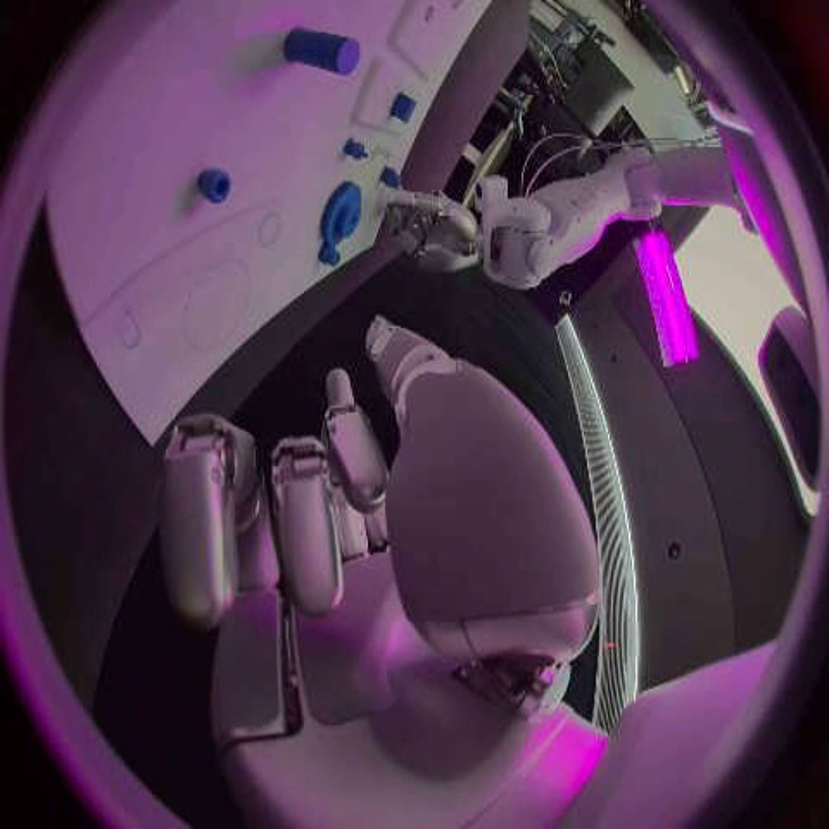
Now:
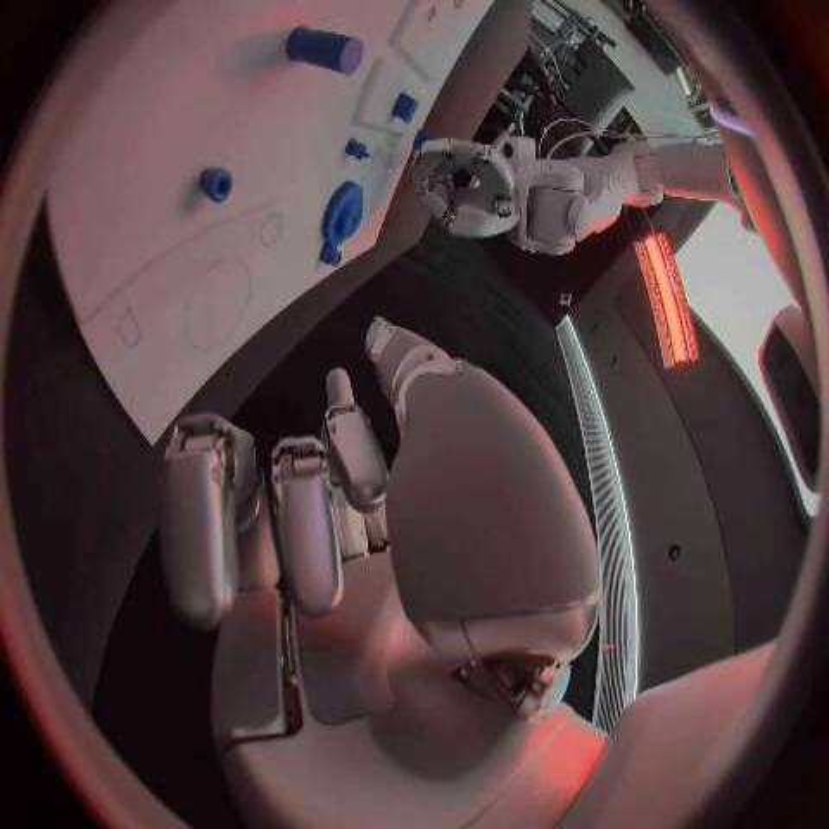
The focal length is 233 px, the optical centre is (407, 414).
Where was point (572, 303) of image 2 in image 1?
[572, 302]
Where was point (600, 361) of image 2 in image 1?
[599, 361]
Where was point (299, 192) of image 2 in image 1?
[298, 192]
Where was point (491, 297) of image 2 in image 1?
[490, 297]
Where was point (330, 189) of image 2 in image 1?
[329, 188]
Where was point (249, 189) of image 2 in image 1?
[248, 189]
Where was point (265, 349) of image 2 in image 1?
[264, 349]
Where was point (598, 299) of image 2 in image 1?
[597, 299]
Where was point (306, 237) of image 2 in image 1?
[305, 237]
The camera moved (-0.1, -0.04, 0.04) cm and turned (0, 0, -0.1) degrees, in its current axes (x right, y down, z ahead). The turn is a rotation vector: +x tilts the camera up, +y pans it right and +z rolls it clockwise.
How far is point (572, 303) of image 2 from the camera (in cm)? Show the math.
In image 1: (572, 302)
Lens distortion: too large to triangulate
Estimated depth ≈ 224.4 cm
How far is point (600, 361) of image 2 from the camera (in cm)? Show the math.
In image 1: (599, 361)
Lens distortion: too large to triangulate
Estimated depth ≈ 170.1 cm
